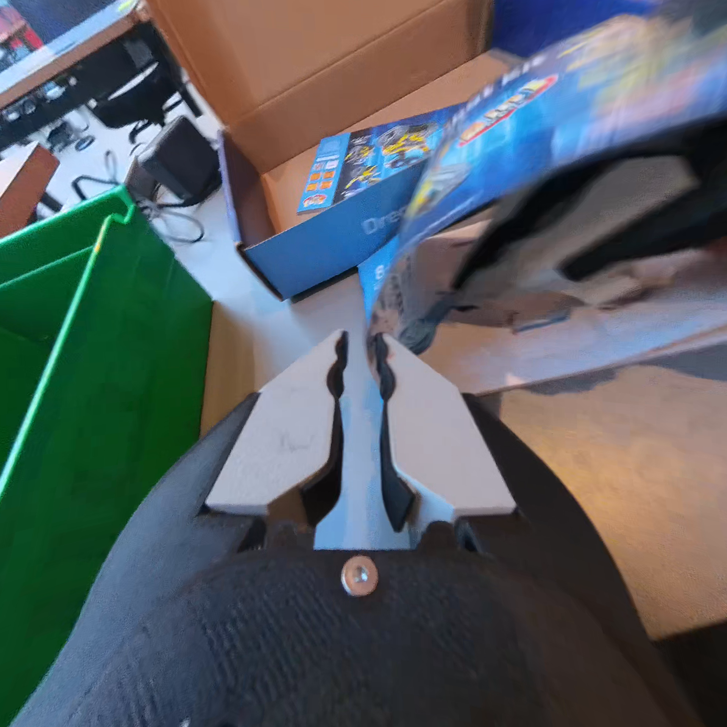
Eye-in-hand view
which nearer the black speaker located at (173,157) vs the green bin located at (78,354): the green bin
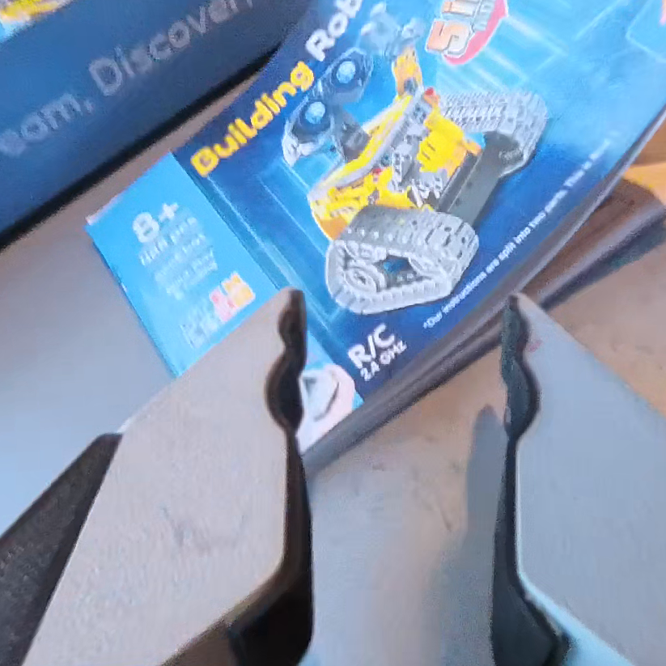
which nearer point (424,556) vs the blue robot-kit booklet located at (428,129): point (424,556)
